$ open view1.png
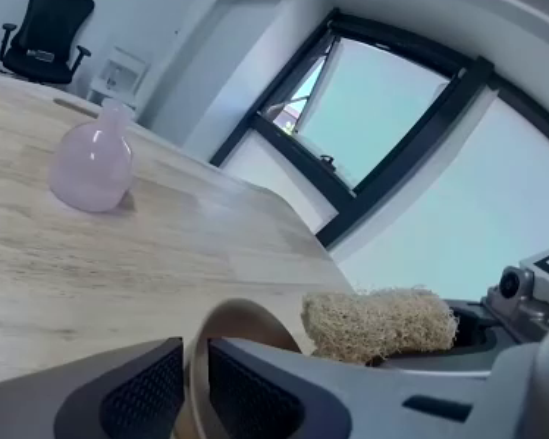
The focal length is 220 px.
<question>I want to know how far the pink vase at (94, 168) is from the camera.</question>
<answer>13.9 centimetres</answer>
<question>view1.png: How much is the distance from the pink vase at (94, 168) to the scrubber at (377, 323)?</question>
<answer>22.4 centimetres</answer>
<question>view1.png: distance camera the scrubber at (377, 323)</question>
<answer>11.2 centimetres</answer>
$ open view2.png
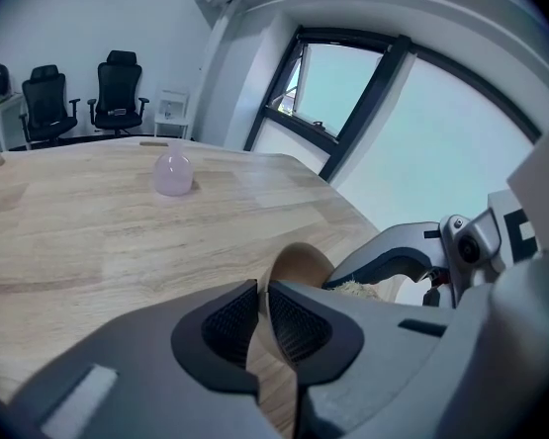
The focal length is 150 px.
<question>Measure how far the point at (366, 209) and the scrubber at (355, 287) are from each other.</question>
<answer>97.3 centimetres</answer>
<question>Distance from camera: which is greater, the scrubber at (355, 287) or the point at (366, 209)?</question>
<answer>the point at (366, 209)</answer>
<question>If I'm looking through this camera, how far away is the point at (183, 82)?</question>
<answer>124.6 centimetres</answer>
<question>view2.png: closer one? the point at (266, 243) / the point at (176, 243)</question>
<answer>the point at (176, 243)</answer>
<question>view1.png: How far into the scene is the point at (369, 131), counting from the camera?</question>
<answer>120.1 centimetres</answer>
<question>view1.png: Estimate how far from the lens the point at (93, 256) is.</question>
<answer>12.7 centimetres</answer>
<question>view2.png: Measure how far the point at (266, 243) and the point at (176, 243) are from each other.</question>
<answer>14.7 centimetres</answer>
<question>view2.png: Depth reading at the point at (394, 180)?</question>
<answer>75.6 centimetres</answer>
